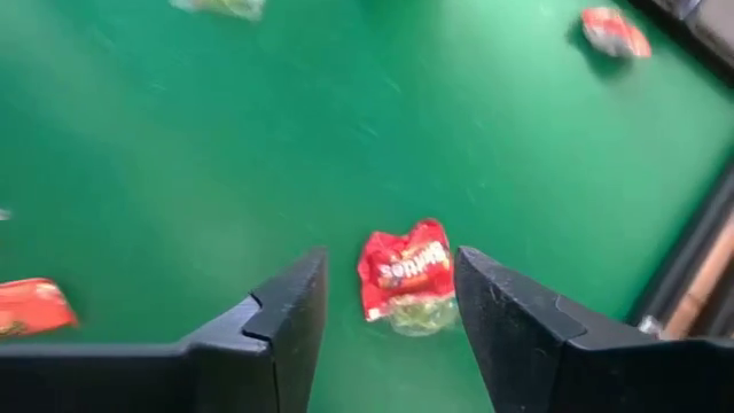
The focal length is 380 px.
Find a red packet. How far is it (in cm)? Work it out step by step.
Position in the image: (37, 311)
Edges: (31, 278), (39, 332)
Span in pixels = √((39 − 31)² + (332 − 278)²) = 55 px
Actual span ≈ 3.9 cm
Distance from the camera = focal length × actual span ÷ span in pixels = 380 × 3.9 ÷ 55 = 26.9 cm
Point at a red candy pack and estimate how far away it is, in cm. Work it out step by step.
Position in the image: (406, 263)
Edges: (395, 235), (412, 300)
Span in pixels = √((412 − 395)² + (300 − 235)²) = 67 px
Actual span ≈ 5.5 cm
Distance from the camera = focal length × actual span ÷ span in pixels = 380 × 5.5 ÷ 67 = 31.2 cm
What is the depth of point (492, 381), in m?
0.084
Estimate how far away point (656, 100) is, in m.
0.377
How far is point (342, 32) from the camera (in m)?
0.351
